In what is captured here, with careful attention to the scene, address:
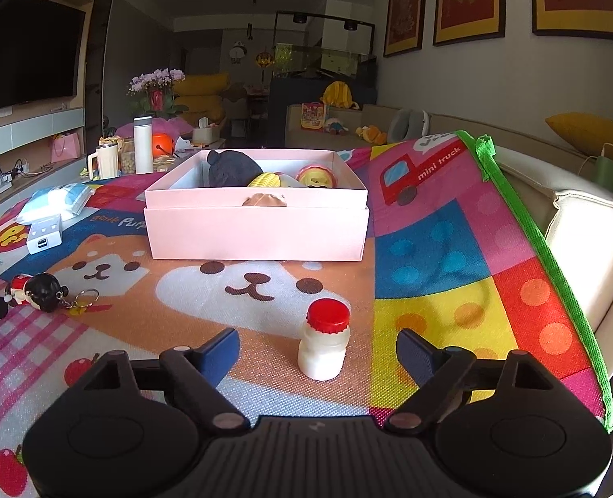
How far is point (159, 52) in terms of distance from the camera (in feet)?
12.559

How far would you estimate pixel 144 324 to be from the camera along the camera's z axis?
185 millimetres

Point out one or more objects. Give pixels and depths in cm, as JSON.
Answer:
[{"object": "red cap", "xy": [328, 315], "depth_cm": 14.5}, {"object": "pink box", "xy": [255, 227], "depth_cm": 25.6}]

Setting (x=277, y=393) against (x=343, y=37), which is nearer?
(x=277, y=393)

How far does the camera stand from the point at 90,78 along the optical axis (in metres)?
2.178

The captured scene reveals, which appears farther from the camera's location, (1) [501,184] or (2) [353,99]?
(2) [353,99]

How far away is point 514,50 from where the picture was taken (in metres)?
0.921

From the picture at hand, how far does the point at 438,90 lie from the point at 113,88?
139.48 inches

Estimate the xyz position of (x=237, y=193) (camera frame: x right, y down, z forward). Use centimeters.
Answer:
(-5.7, -4.6, 24.2)

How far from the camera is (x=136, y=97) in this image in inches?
59.68

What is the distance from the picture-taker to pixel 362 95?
2538 mm

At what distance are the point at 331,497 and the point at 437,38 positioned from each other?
2232mm

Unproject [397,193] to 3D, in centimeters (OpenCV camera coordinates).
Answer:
(10.8, -6.7, 34.3)

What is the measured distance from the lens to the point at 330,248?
10.60 inches

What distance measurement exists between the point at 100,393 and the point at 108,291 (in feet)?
0.641

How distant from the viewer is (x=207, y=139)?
1.609 metres

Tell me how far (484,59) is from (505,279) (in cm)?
161.7
